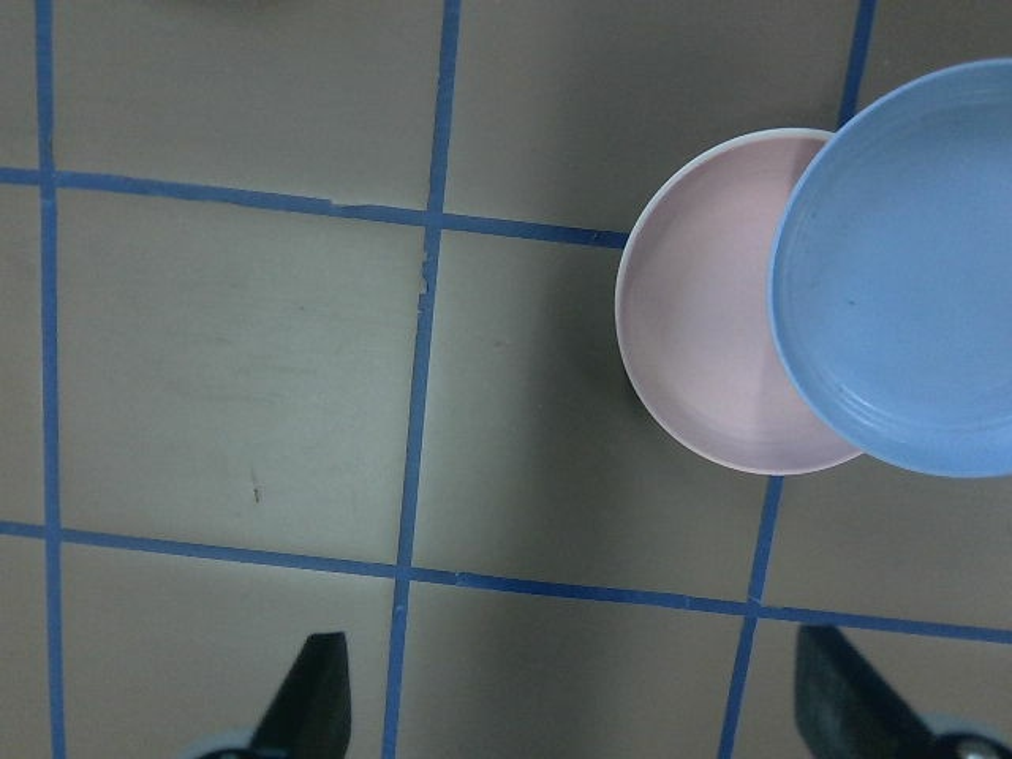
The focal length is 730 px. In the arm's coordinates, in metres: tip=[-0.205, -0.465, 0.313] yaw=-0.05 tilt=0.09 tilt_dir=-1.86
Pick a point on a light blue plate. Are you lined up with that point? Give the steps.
Light blue plate: pixel (891, 275)
Going straight down, the gripper lands at: (540, 372)
Gap right in the image ≈ 0.200 m
Gap up in the image ≈ 0.064 m
Image right, in the arm's axes = (cos(yaw), sin(yaw)) = (cos(-0.05), sin(-0.05)) = (0.999, -0.050)
Image up, in the arm's axes = (-sin(yaw), cos(yaw)) = (0.050, 0.999)
Move = gap right × image right + gap up × image up = 0.200 × (0.999, -0.050) + 0.064 × (0.050, 0.999) = (0.203, 0.054) m
Goal = tip + move = (-0.205, -0.465) + (0.203, 0.054) = (-0.002, -0.411) m
Length of the move = √(0.203² + 0.054²) = 0.210 m
Lined up (within 0.02 m)? 0.210 ≥ 0.02, so no
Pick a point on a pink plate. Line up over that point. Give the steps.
Pink plate: pixel (707, 375)
Going straight down, the gripper lands at: (540, 372)
Gap right in the image ≈ 0.108 m
Gap up in the image ≈ -0.002 m
Image right, in the arm's axes = (cos(yaw), sin(yaw)) = (cos(-0.05), sin(-0.05)) = (0.999, -0.050)
Image up, in the arm's axes = (-sin(yaw), cos(yaw)) = (0.050, 0.999)
Move = gap right × image right + gap up × image up = 0.108 × (0.999, -0.050) + (-0.002) × (0.050, 0.999) = (0.108, -0.007) m
Goal = tip + move = (-0.205, -0.465) + (0.108, -0.007) = (-0.097, -0.472) m
Length of the move = √(0.108² + (-0.007)²) = 0.108 m
Lined up to begin with (within 0.02 m)? 0.108 ≥ 0.02, so no
